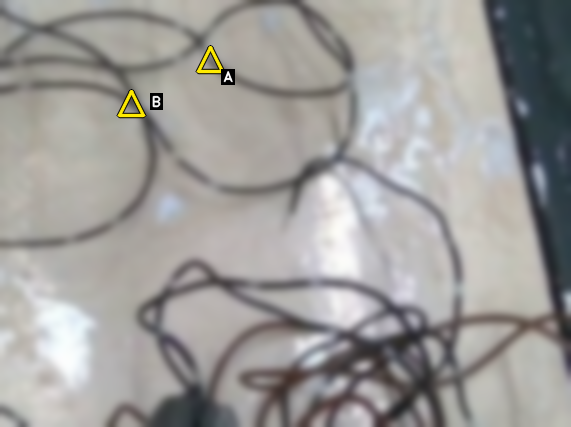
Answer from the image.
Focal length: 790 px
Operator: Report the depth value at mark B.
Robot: 9.5 inches
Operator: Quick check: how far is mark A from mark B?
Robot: 1.1 inches
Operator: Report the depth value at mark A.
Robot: 9.8 inches
